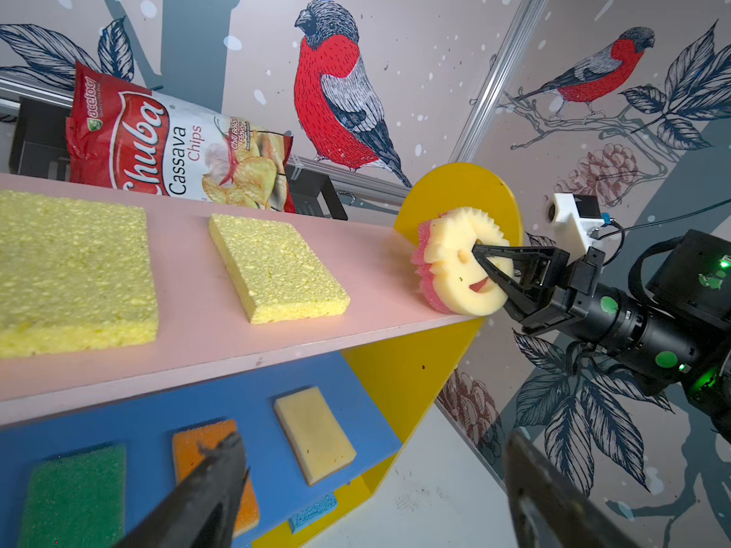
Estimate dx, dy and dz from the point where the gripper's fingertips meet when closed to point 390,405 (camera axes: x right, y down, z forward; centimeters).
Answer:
(4.1, 15.6, 42.4)

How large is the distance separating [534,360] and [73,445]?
776mm

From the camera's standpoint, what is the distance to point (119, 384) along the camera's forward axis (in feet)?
0.469

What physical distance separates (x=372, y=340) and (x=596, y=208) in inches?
10.50

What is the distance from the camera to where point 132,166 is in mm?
366

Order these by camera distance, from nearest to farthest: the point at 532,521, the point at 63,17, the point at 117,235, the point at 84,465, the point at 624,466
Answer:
the point at 532,521 < the point at 117,235 < the point at 84,465 < the point at 63,17 < the point at 624,466

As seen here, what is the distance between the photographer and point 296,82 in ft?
1.771

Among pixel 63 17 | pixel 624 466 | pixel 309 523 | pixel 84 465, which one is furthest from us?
pixel 624 466

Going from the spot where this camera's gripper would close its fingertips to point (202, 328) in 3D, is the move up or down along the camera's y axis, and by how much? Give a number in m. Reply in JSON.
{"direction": "up", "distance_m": 0.019}

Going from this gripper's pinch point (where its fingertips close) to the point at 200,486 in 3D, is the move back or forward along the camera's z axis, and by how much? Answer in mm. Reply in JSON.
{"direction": "back", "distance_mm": 22}

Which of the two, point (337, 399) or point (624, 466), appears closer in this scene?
point (337, 399)

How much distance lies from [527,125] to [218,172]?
2.170 feet

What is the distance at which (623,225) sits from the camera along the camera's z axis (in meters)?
0.558

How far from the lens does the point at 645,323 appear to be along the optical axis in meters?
0.268

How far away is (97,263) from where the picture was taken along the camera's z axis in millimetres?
170

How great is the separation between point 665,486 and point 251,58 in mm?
967

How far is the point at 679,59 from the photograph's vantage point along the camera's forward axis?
19.52 inches

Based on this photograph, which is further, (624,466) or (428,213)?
(624,466)

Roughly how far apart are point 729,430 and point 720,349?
0.186 ft

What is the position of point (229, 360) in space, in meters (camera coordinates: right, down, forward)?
(-0.075, 0.045, 0.174)

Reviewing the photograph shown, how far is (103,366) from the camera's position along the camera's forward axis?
14.3cm

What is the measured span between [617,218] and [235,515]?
71.6 centimetres

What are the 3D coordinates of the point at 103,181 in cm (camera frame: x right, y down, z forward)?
(-29.3, -9.8, 35.0)

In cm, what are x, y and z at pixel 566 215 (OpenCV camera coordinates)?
(20.9, -5.7, 31.5)

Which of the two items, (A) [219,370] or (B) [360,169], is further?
(B) [360,169]

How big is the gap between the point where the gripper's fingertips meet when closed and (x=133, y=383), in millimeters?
121

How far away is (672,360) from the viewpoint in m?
0.261
